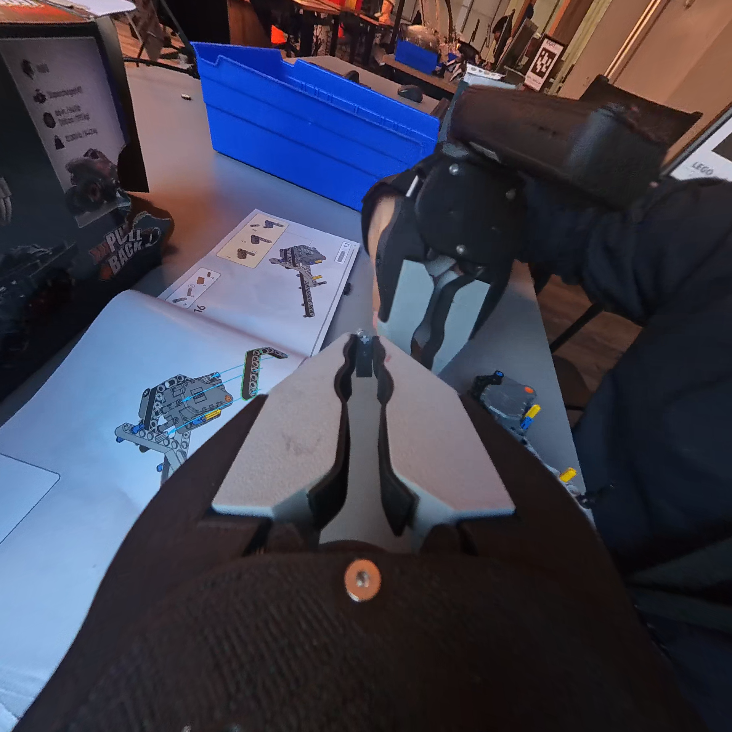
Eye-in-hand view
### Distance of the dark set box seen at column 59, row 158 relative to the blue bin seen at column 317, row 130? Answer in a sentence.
The dark set box seen at column 59, row 158 lies at a distance from the blue bin seen at column 317, row 130 of about 29.0 cm.

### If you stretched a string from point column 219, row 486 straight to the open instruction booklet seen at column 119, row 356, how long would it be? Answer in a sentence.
Measured in 3D, the distance from point column 219, row 486 to the open instruction booklet seen at column 119, row 356 is 15.5 cm.

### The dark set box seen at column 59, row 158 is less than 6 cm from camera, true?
Nope

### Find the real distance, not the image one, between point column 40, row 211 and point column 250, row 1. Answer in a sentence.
Between point column 40, row 211 and point column 250, row 1, the distance is 377.1 cm.

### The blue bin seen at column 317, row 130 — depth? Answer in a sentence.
The blue bin seen at column 317, row 130 sits 36.5 cm from the camera.

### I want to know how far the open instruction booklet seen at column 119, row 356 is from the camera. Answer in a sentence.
The open instruction booklet seen at column 119, row 356 sits 17.5 cm from the camera.

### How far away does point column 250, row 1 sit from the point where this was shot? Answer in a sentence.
Seen from the camera, point column 250, row 1 lies at a depth of 248.0 cm.

